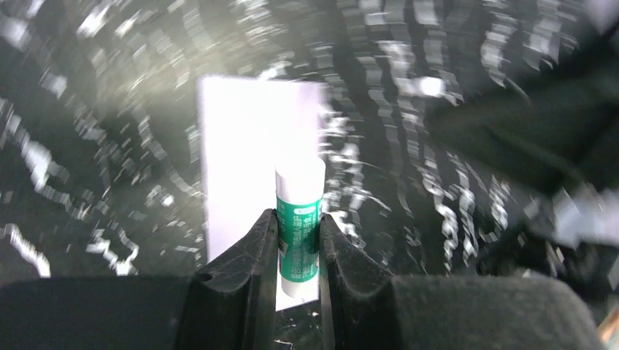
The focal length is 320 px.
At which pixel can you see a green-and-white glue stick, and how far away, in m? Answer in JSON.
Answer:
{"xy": [299, 219], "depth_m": 0.127}

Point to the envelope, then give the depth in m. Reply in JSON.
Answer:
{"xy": [248, 160], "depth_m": 0.274}

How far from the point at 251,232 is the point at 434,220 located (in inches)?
14.13

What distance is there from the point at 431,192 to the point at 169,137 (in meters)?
0.314

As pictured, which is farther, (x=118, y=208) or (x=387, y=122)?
(x=387, y=122)

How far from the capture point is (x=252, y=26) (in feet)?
0.843

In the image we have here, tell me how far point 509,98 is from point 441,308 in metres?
0.178

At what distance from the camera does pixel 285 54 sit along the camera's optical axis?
10.84 inches

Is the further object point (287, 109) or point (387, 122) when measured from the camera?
point (387, 122)

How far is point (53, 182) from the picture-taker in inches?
8.37

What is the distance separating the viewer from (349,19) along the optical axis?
29.9 centimetres

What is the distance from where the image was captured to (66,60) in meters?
0.204

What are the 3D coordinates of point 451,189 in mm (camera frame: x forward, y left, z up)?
(420, -197, -16)

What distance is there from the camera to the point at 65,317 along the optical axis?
0.030 meters

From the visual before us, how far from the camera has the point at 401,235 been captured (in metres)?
0.389

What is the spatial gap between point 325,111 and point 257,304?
0.803 ft

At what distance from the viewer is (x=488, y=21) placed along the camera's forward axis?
39.5cm

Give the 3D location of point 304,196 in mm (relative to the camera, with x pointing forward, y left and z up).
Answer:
(122, 0, -7)

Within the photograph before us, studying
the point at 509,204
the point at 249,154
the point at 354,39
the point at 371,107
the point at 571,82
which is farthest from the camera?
the point at 509,204
